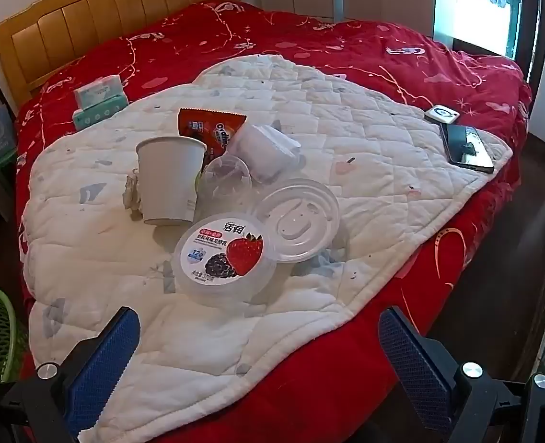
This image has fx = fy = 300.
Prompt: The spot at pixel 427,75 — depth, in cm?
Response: About 71.2 cm

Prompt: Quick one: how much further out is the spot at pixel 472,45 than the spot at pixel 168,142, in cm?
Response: About 122.2 cm

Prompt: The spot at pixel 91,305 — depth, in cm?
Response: About 24.1 cm

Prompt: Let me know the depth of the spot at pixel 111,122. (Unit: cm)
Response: About 57.0 cm

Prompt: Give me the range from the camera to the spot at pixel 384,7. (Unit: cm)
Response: About 140.7 cm

